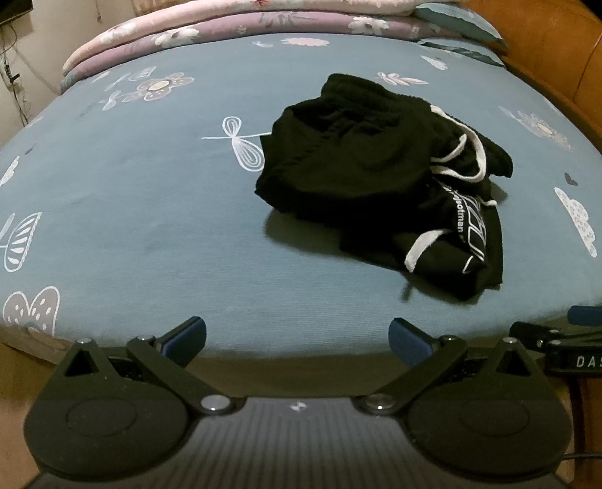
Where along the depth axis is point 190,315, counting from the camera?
Roughly 20.4cm from the viewpoint.

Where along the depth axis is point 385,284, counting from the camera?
Roughly 21.9cm from the viewpoint.

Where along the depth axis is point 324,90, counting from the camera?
Roughly 23.7cm from the viewpoint.

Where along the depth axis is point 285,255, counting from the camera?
Roughly 23.6cm from the viewpoint.

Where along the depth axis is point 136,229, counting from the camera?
Roughly 25.5cm from the viewpoint.

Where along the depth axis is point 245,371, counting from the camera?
Roughly 18.6cm from the viewpoint.

